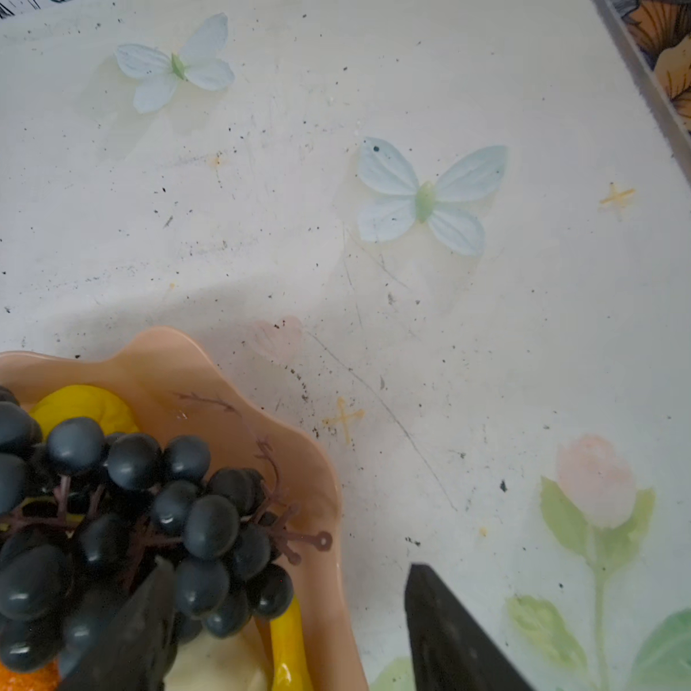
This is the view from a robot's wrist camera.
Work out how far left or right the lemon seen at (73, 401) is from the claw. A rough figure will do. 11cm to the left to line up with the lemon seen at (73, 401).
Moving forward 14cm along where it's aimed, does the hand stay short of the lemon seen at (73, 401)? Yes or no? no
